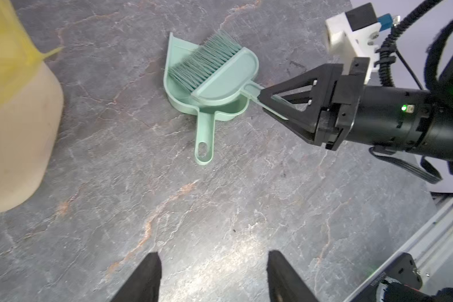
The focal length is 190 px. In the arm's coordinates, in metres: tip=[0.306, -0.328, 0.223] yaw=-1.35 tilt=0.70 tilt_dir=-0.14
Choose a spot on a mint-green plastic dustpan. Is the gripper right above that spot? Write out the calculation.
Mint-green plastic dustpan: pixel (183, 100)
Where the gripper would land: (168, 216)
Error right in the picture ≈ 0.015 m
Error up in the picture ≈ 0.163 m
Picture right, in the arm's axes = (cos(yaw), sin(yaw)) = (cos(-1.35), sin(-1.35)) = (0.219, -0.976)
Picture up, in the arm's axes = (-sin(yaw), cos(yaw)) = (0.976, 0.219)
Move = error right × picture right + error up × picture up = 0.015 × (0.219, -0.976) + 0.163 × (0.976, 0.219) = (0.162, 0.021) m
Goal = tip + move = (0.306, -0.328) + (0.162, 0.021) = (0.468, -0.307) m
Distance to move = √(0.162² + 0.021²) = 0.163 m
Lined up (within 0.02 m)? 0.163 ≥ 0.02, so no
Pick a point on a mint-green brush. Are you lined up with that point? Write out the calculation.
Mint-green brush: pixel (224, 79)
Where the gripper would land: (168, 216)
Error right in the picture ≈ 0.076 m
Error up in the picture ≈ 0.193 m
Picture right, in the arm's axes = (cos(yaw), sin(yaw)) = (cos(-1.35), sin(-1.35)) = (0.219, -0.976)
Picture up, in the arm's axes = (-sin(yaw), cos(yaw)) = (0.976, 0.219)
Move = error right × picture right + error up × picture up = 0.076 × (0.219, -0.976) + 0.193 × (0.976, 0.219) = (0.205, -0.032) m
Goal = tip + move = (0.306, -0.328) + (0.205, -0.032) = (0.511, -0.360) m
Distance to move = √(0.205² + (-0.032)²) = 0.207 m
Lined up (within 0.02 m)? 0.207 ≥ 0.02, so no
